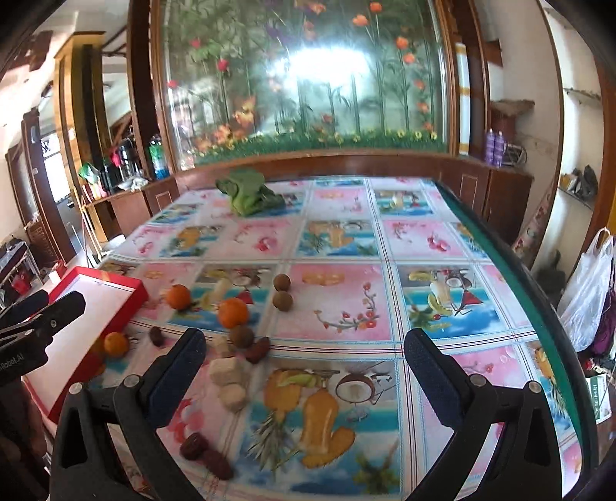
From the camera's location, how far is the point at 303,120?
1.18 metres

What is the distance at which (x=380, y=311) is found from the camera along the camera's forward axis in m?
0.25

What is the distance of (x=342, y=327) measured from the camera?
0.24 meters

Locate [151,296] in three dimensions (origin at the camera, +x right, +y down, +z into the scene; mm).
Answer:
(-233, 55, 303)

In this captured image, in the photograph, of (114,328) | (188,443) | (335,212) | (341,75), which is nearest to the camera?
(188,443)

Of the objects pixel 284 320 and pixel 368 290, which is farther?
pixel 368 290

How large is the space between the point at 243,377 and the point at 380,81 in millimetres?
1460

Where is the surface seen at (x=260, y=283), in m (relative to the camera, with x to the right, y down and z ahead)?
(-0.059, 0.030, 0.310)

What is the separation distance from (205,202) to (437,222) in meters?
0.58

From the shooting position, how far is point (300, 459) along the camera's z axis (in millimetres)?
130

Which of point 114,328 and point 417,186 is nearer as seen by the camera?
point 114,328

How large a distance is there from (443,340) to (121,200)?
1864 millimetres

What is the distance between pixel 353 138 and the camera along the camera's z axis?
1191 mm

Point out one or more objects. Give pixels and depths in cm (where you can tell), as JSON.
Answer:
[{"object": "white plastic bag", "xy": [589, 297]}, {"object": "green leafy vegetable", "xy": [248, 192], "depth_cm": 47.3}]

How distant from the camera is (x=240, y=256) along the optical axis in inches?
14.44

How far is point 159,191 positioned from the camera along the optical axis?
131.0cm

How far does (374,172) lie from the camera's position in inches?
47.90

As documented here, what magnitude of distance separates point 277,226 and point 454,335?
347 millimetres
